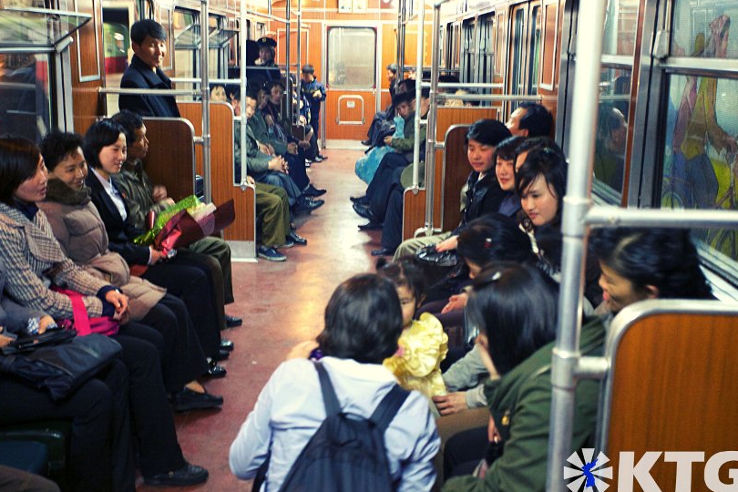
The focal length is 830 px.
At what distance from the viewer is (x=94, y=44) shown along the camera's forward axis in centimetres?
503

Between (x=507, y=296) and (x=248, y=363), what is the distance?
2.74 meters

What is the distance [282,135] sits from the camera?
29.4 feet

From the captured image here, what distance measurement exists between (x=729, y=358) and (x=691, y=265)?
1.50ft

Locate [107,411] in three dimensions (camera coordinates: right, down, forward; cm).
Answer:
(-88, 55, 276)

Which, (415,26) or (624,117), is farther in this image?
(415,26)

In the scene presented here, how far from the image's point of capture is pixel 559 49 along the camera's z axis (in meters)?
4.53

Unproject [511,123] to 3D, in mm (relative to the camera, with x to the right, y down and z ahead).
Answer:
(803, -690, 4664)

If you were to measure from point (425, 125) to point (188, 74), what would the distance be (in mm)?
2288

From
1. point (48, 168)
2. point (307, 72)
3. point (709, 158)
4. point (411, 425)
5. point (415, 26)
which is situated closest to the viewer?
point (411, 425)

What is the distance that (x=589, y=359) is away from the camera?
1.55 meters

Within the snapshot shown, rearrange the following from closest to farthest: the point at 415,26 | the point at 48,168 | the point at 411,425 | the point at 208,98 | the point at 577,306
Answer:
the point at 577,306 < the point at 411,425 < the point at 48,168 < the point at 208,98 < the point at 415,26

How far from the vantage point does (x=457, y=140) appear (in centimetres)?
505

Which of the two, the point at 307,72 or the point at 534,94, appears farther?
the point at 307,72

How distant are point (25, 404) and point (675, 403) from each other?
6.53ft

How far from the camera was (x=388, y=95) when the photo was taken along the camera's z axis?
1527 cm

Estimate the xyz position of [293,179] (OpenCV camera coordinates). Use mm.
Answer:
(-832, -731, 9129)

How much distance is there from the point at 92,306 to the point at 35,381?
580 millimetres

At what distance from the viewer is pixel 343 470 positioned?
1706mm

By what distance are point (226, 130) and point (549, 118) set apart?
2714 mm

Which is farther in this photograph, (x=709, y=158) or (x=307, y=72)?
(x=307, y=72)

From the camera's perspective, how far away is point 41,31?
4.18 meters

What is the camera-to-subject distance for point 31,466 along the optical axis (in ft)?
8.10
